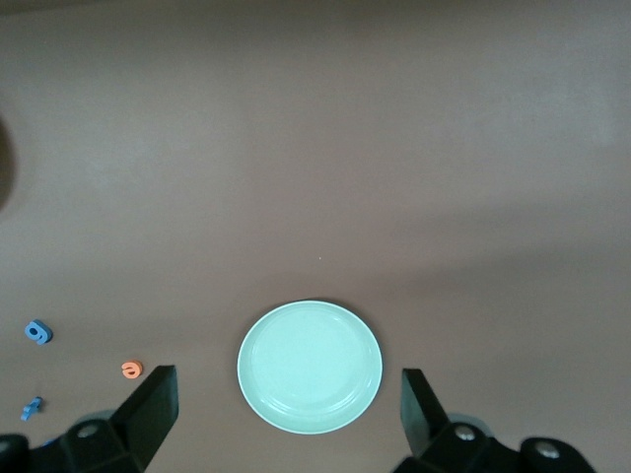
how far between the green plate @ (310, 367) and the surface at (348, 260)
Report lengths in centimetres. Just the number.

16.4

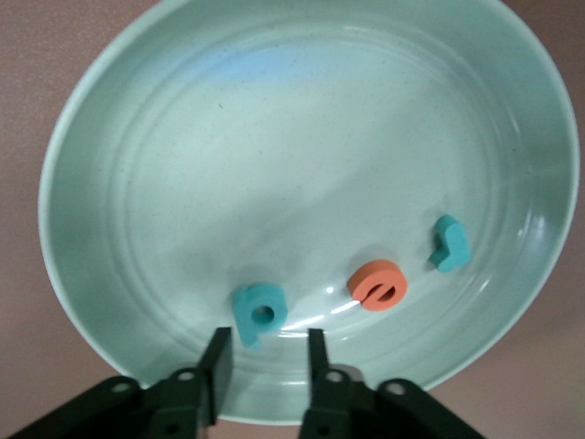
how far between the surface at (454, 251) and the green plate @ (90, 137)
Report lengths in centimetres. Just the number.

15.1

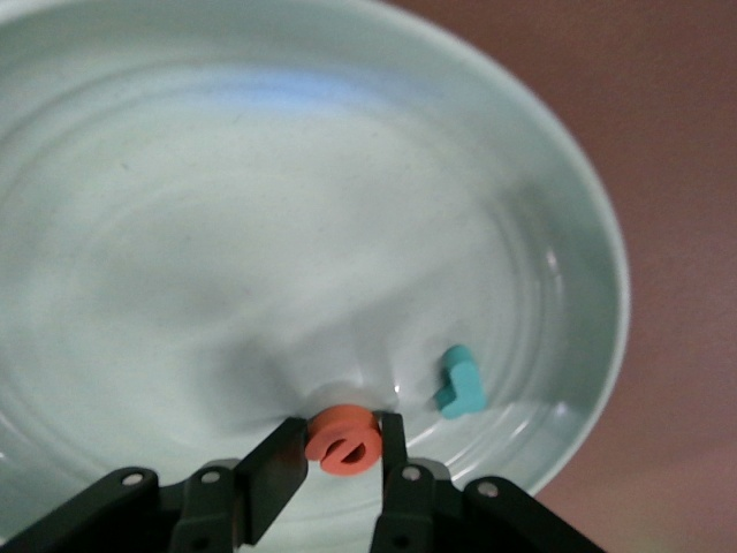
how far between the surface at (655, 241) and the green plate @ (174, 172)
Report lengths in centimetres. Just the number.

13.6

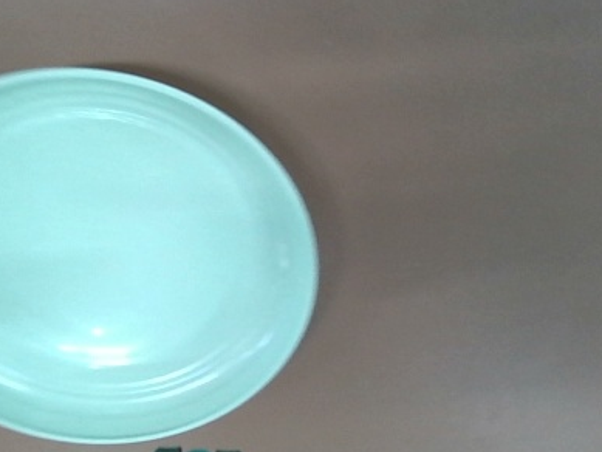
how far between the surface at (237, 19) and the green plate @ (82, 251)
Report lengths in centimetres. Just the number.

12.6

